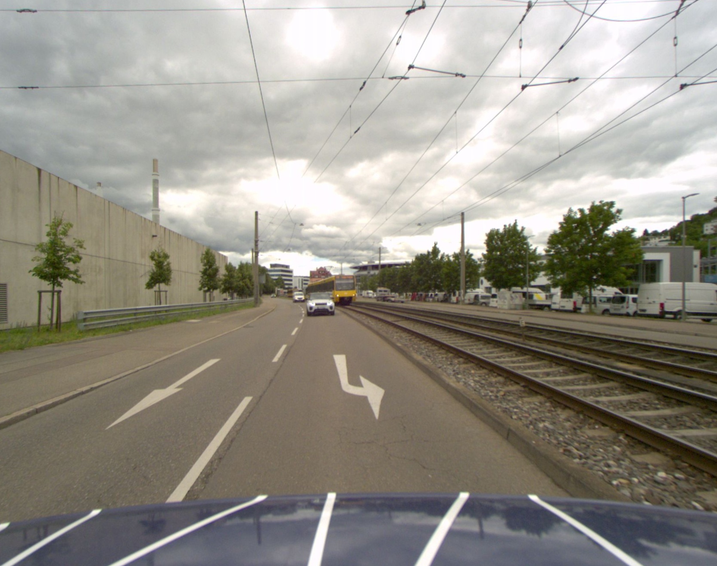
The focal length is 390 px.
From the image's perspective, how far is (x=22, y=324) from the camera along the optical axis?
52.0 ft

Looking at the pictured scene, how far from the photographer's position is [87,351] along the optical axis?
10.6 meters

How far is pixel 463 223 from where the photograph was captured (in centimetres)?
4781

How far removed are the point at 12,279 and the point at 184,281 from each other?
917 inches

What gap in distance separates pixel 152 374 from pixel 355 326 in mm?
9951

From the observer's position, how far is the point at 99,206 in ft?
74.0

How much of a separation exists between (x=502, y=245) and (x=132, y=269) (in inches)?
1283

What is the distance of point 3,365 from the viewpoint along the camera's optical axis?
8389 millimetres

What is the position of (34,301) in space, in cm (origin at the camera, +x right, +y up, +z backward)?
(-1474, -86, -1680)

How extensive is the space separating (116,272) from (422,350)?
74.4 feet

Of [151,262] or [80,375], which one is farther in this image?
[151,262]

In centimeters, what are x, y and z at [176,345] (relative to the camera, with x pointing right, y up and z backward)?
(-609, -210, -1263)

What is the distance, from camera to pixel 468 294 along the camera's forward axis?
2200 inches

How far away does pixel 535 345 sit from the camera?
10615 millimetres

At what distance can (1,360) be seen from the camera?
896cm

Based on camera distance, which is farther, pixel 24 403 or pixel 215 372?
pixel 215 372

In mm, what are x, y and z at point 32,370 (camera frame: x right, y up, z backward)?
(-7174, -1923, -8061)

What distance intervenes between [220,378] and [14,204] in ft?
50.0

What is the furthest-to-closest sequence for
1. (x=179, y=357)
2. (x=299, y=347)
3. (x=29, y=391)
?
1. (x=299, y=347)
2. (x=179, y=357)
3. (x=29, y=391)

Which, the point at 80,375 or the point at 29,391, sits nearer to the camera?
the point at 29,391

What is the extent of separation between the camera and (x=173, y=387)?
279 inches

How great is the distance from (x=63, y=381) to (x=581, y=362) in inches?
415

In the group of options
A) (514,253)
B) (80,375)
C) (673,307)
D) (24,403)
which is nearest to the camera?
(24,403)
